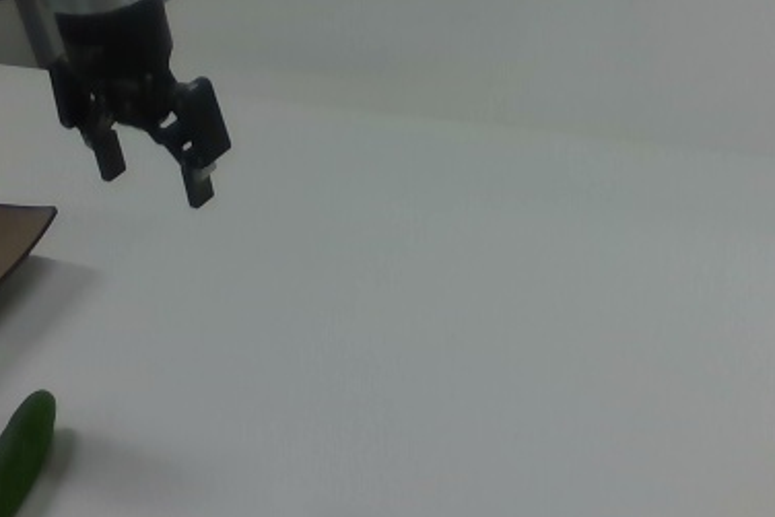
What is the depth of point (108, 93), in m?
0.906
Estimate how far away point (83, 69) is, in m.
0.867
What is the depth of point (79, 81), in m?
0.936
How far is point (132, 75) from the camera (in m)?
0.867
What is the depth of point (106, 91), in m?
0.905
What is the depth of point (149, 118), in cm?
89.3
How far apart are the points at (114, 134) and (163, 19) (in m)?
0.133
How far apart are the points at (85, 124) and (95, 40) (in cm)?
11.6
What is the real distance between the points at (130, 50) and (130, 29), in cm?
1.5
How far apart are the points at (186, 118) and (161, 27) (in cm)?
6.6
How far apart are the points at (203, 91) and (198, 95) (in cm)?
0.5
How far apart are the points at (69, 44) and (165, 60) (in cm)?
6.7
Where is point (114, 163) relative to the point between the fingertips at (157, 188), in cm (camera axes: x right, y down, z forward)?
-3.7, -1.9, 1.7
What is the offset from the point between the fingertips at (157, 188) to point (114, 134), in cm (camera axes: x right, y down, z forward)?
-3.5, -4.1, 1.0
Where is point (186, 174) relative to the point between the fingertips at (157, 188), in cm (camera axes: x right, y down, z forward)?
2.9, -1.1, -5.0
